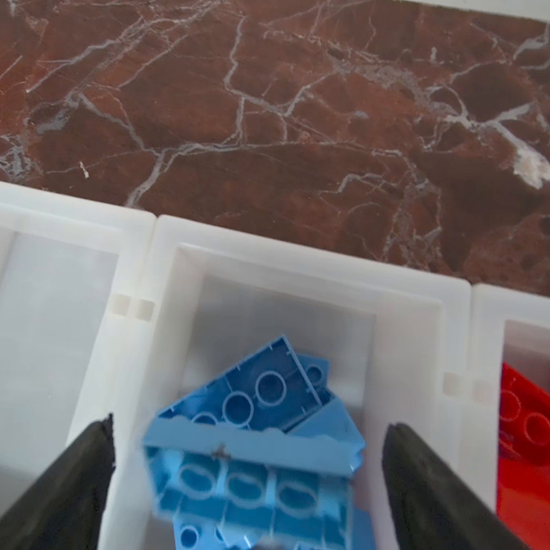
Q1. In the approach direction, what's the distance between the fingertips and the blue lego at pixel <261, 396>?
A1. 4.8 cm

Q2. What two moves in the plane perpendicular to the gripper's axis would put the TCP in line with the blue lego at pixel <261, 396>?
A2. 1.0 cm to the right, 4.2 cm down

